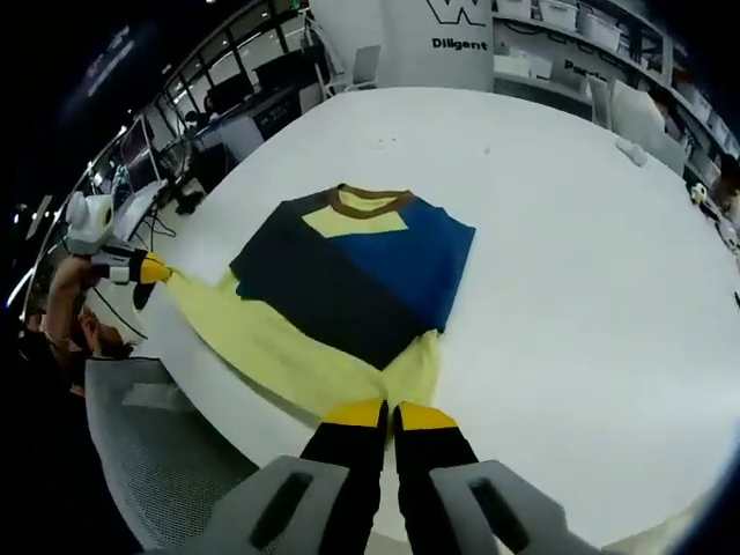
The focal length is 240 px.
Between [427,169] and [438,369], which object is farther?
[427,169]

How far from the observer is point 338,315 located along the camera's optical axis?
0.870 ft

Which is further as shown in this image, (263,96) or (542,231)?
(263,96)

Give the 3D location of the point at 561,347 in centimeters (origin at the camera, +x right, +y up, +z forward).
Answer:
(19.0, -6.2, 20.4)

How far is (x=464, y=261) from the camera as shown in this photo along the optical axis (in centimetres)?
26.9

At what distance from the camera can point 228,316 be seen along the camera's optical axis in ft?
0.85

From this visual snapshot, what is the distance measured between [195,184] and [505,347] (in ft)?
11.92

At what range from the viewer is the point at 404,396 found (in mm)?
206

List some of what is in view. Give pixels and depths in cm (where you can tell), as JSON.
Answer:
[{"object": "shirt", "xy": [346, 272], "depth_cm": 29.3}, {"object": "chair", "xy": [127, 463]}, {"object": "yellow hem", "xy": [288, 347], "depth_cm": 23.0}]

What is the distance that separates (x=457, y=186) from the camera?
0.35 metres

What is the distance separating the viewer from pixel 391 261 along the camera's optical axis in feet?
0.95

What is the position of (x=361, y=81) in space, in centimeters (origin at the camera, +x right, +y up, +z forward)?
(-19.1, 183.5, 156.3)

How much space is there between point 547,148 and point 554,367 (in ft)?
1.61

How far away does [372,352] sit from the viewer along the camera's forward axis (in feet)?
0.78

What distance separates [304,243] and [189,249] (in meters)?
0.34

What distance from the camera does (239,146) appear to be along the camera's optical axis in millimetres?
1691

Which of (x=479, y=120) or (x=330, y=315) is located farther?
(x=479, y=120)

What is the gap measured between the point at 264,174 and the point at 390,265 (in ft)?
1.49
